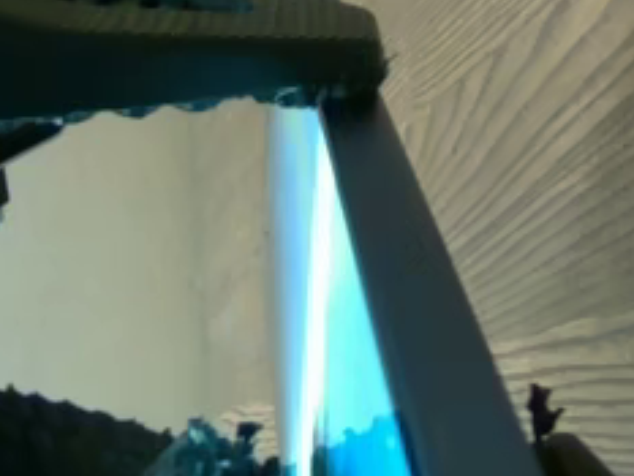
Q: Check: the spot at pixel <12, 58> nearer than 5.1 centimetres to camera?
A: No.
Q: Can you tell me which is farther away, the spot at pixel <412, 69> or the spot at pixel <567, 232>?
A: The spot at pixel <412, 69> sits farther back.
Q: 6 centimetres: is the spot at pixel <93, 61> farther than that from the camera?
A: Yes.
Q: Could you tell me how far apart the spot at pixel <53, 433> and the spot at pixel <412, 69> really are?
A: Close to 33 centimetres.
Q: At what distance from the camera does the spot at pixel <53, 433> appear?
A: Looks like 16 centimetres.
